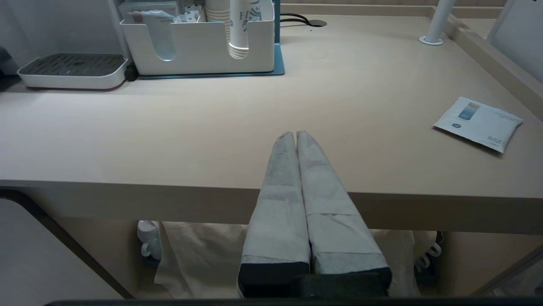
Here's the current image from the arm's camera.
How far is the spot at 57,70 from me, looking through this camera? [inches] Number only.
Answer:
20.9
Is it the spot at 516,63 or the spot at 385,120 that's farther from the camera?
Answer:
spot at 516,63
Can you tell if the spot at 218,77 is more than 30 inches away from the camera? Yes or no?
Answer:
no
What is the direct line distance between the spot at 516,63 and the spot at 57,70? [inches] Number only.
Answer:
36.1
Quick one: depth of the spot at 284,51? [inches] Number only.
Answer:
25.7
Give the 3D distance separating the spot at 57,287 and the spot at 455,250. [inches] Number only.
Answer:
37.0
